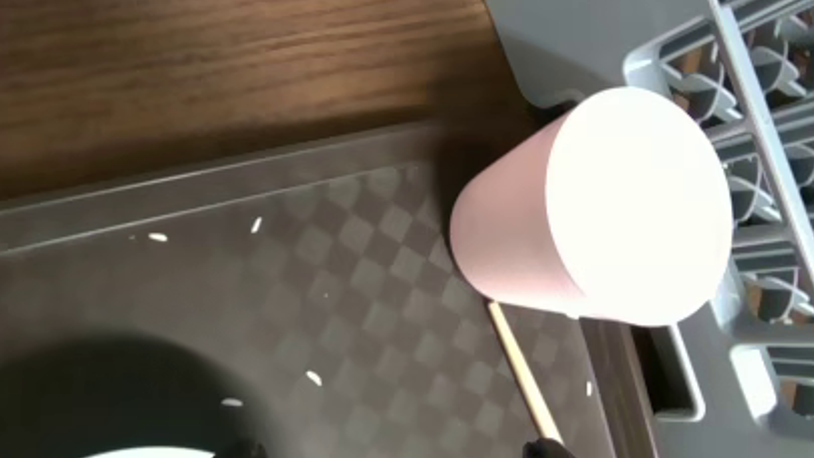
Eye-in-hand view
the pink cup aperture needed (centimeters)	9.1
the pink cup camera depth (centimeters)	20.0
